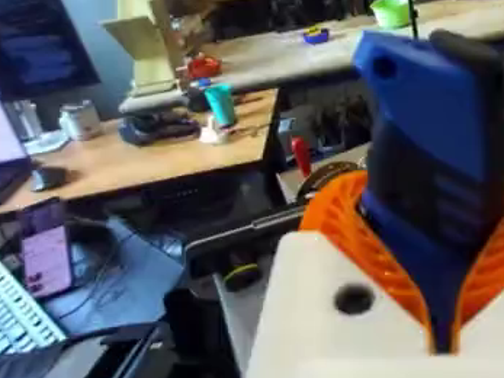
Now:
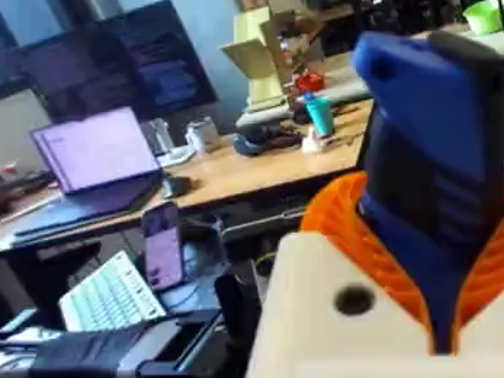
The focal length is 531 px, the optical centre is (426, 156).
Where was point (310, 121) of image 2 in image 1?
[208, 109]
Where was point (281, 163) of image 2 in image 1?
[176, 154]
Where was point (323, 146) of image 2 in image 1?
[224, 136]
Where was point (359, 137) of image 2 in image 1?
[264, 128]
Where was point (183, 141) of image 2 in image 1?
[55, 126]
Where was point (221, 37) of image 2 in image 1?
[101, 11]
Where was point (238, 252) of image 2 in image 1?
[206, 264]
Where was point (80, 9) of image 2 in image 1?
out of view
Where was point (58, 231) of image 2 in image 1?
out of view
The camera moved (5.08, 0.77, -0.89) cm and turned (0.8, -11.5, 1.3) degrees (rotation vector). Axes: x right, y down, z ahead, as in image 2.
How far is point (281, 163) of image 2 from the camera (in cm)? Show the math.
In image 1: (176, 154)
Lens distortion: small
Without the rotation = (176, 154) rotated by (-0.8, 11.5, -1.3) degrees = (297, 165)
Disparity in x = 297 - 281 = 16 px
Pixels from centre = 297 - 426 = -129 px
Depth = (focal length * move right - pixels from centre * move ahead) / disparity = (531 * 5.08 - (-129) * (-0.89)) / 16 = (2697.48 - 114.81) / 16 = 2582.67 / 16 = 161.4 cm
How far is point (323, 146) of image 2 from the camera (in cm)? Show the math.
In image 1: (224, 136)
Lens distortion: small
Without the rotation = (224, 136) rotated by (-0.8, 11.5, -1.3) degrees = (339, 147)
Disparity in x = 339 - 323 = 16 px
Pixels from centre = 339 - 426 = -87 px
Depth = (focal length * move right - pixels from centre * move ahead) / disparity = (531 * 5.08 - (-87) * (-0.89)) / 16 = (2697.48 - 77.43) / 16 = 2620.05 / 16 = 163.8 cm
